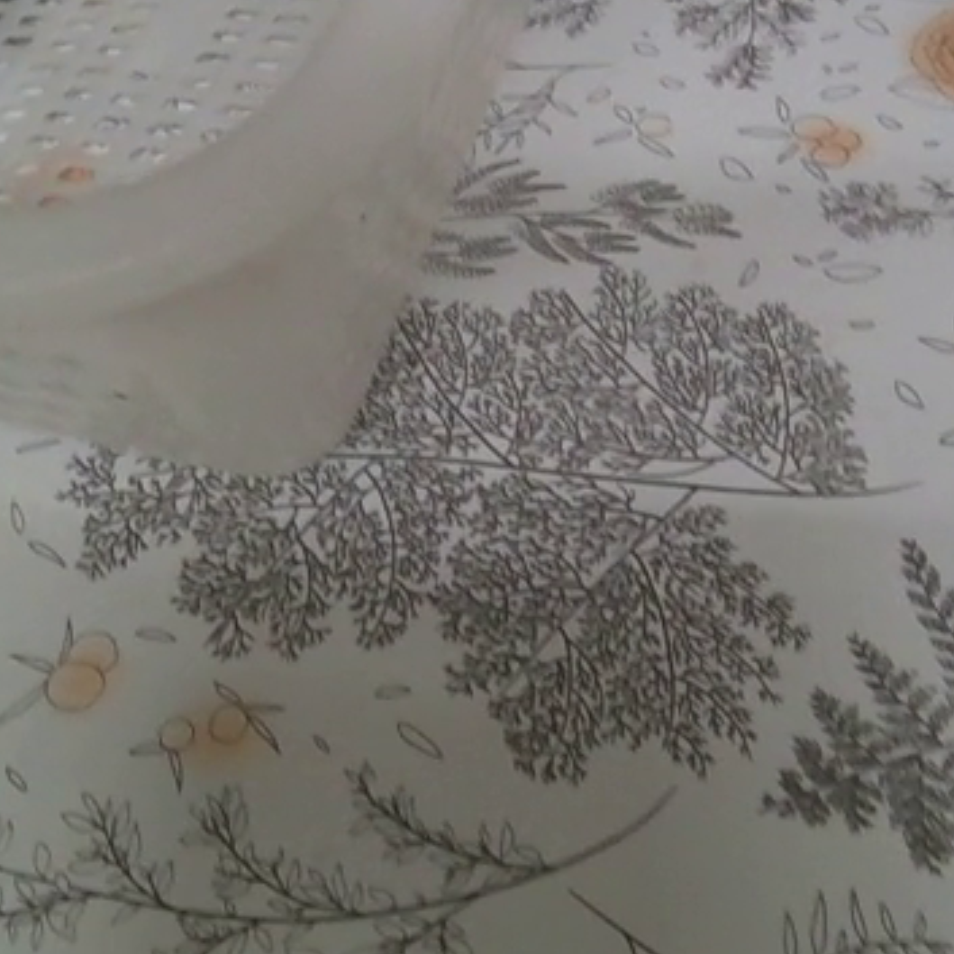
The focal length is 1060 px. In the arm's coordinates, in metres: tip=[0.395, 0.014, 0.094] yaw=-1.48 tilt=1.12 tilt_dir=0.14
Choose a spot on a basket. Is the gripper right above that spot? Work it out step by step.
Basket: pixel (41, 79)
Going straight down, the gripper lands at: (537, 948)
Error right in the picture ~ -0.127 m
Error up in the picture ~ 0.216 m
Picture right, in the arm's axes = (cos(yaw), sin(yaw)) = (cos(-1.48), sin(-1.48)) = (0.091, -0.996)
Picture up, in the arm's axes = (-sin(yaw), cos(yaw)) = (0.996, 0.091)
Move = error right * picture right + error up * picture up = -0.127 * (0.091, -0.996) + 0.216 * (0.996, 0.091) = (0.204, 0.146) m
Goal = tip + move = (0.395, 0.014) + (0.204, 0.146) = (0.599, 0.160) m
Length of the move = sqrt(0.204**2 + 0.146**2) = 0.251 m
Lined up (within 0.02 m)? 0.251 >= 0.02, so no
